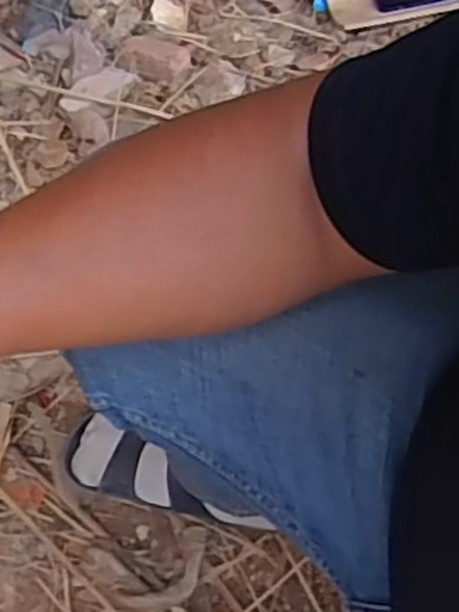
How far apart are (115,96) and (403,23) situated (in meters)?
0.390

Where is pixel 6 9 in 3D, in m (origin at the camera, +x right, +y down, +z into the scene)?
(-0.306, -0.406, 1.041)

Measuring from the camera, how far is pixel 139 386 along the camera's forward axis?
46.1 cm

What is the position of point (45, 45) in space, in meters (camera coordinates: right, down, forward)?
(-0.242, -0.342, 1.005)

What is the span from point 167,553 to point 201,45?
608 mm

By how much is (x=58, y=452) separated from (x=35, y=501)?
5.5 cm

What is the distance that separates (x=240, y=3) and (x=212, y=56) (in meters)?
0.112

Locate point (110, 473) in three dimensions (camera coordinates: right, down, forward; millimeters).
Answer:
(-117, 162, 760)

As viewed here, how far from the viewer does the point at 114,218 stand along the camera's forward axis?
35.5cm

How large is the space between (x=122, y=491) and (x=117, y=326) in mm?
434

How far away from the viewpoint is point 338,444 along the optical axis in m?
0.452

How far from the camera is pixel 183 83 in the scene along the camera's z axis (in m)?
0.967

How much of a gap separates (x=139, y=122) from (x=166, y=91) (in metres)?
0.065

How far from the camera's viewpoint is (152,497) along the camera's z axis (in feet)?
2.487

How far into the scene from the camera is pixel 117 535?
2.600ft

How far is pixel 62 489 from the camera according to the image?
2.617 ft

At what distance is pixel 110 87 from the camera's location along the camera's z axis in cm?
94.9

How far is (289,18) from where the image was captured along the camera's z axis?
3.338ft
